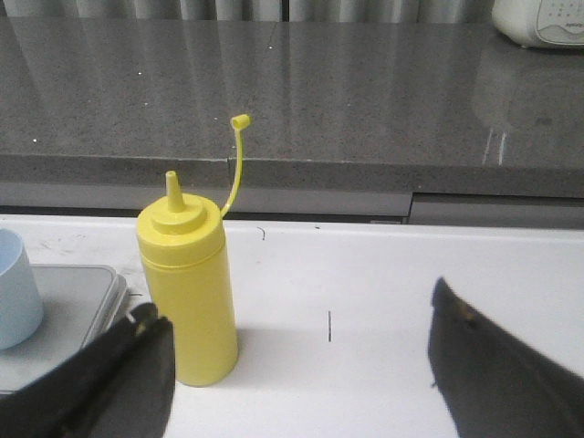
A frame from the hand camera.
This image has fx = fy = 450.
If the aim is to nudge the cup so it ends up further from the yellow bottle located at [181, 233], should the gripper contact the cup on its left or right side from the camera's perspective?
Right
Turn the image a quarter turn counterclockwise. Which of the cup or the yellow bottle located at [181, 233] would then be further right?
The cup
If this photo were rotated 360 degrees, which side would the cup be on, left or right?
Left
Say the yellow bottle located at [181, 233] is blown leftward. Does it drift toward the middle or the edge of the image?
The edge
